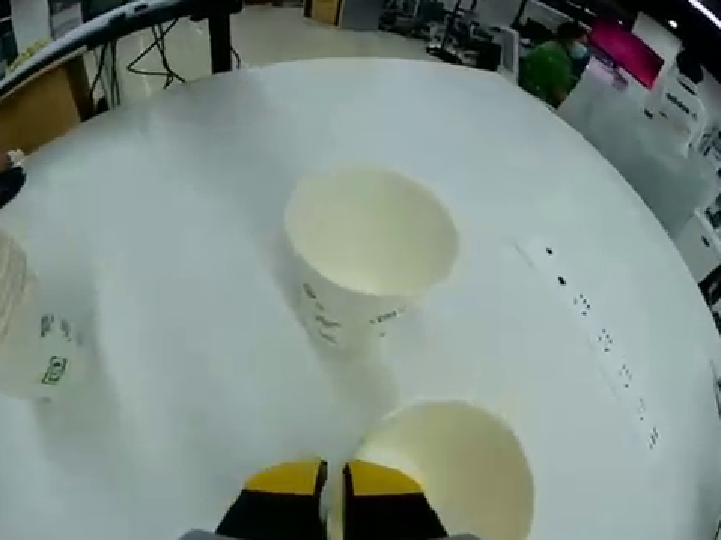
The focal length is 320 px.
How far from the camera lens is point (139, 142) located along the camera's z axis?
26.6 centimetres

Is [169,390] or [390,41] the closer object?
[169,390]

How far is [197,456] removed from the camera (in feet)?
0.418

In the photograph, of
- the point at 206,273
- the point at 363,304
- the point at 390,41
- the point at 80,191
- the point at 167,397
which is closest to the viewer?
the point at 363,304

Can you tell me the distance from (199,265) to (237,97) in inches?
10.84

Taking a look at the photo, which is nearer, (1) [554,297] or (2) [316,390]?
(2) [316,390]

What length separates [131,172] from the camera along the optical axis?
237mm

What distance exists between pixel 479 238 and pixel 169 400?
265 millimetres

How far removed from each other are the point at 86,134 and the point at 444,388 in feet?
1.630

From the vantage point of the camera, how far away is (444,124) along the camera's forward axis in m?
0.393

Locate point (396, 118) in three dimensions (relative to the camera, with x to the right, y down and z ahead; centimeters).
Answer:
(4.9, -19.6, 37.0)

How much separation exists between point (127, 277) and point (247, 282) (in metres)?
0.091

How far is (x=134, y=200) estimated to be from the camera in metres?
0.217

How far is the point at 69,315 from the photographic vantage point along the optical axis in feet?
0.488

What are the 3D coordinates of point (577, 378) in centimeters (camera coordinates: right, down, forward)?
(18.3, 8.3, 20.5)

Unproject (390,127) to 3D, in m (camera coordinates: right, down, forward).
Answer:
(0.039, -0.173, 0.351)

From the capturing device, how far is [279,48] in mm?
2470

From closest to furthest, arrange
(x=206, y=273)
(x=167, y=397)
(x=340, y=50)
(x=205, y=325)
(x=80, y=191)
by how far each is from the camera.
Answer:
(x=167, y=397)
(x=205, y=325)
(x=206, y=273)
(x=80, y=191)
(x=340, y=50)

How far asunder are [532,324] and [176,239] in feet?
0.922

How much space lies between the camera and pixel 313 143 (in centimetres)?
29.8

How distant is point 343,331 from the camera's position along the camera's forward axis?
0.495 ft

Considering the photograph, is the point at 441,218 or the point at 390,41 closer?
the point at 441,218

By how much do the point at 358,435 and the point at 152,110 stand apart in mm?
436
